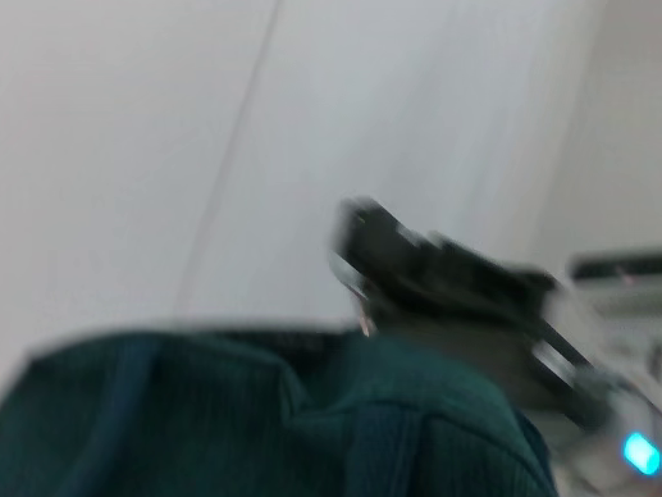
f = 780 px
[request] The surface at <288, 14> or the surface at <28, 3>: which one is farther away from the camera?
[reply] the surface at <288, 14>
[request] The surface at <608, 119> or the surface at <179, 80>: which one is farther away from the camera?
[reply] the surface at <608, 119>
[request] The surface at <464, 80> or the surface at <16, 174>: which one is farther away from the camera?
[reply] the surface at <464, 80>
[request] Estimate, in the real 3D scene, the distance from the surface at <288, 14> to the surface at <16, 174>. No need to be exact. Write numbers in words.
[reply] twenty-nine centimetres
